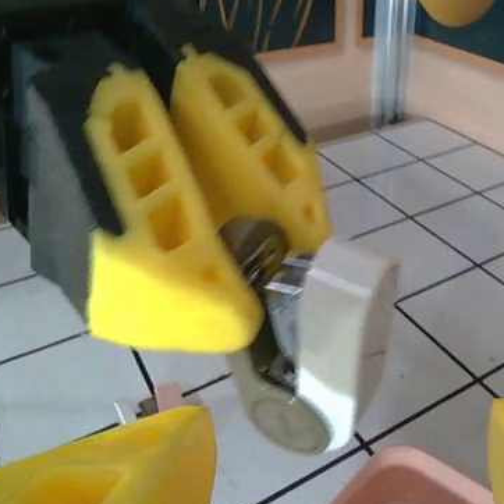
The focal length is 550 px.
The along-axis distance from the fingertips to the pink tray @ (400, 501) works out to 0.142 metres.
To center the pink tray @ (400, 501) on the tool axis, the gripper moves 0.034 metres to the right and 0.206 metres down.
